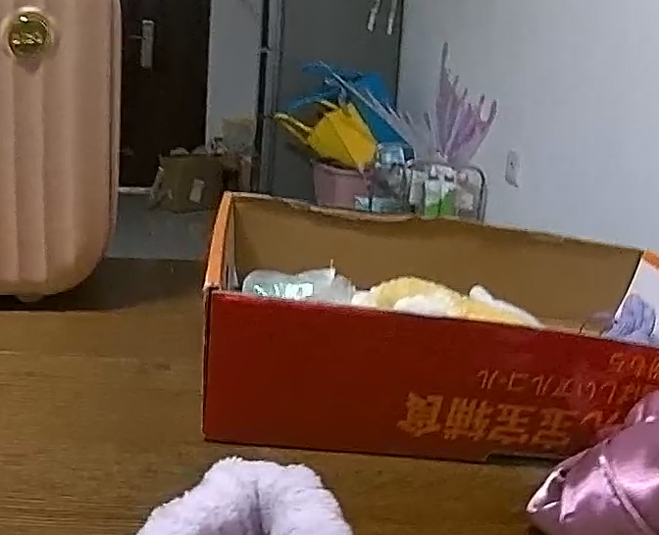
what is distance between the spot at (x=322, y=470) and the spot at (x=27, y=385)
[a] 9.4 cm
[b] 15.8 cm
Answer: b
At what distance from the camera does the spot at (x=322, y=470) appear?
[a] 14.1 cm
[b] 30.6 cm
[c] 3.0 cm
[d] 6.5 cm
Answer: b
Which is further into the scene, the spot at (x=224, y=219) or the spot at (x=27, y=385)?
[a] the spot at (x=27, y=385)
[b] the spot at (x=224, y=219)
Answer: b
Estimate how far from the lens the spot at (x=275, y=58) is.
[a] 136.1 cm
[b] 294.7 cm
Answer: b
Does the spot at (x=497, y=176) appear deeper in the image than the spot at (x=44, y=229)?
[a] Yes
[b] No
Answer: a
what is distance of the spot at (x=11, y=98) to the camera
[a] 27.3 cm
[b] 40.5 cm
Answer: b
